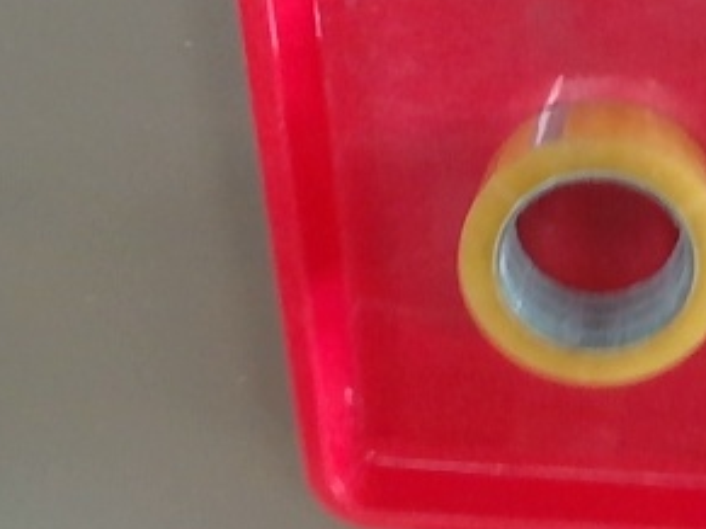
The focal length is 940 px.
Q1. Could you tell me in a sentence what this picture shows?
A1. A roll of yellowish tape sits in a red tray with raised edges, beside a plain greyish surface.

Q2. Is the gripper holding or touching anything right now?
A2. No gripper fingers are in view, and nothing appears to be held.

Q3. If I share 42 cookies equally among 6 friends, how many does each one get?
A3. Each friend gets 7 cookies.

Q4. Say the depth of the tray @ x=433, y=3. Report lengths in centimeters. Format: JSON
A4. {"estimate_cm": 39.4}

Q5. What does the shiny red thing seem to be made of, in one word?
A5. Plastic

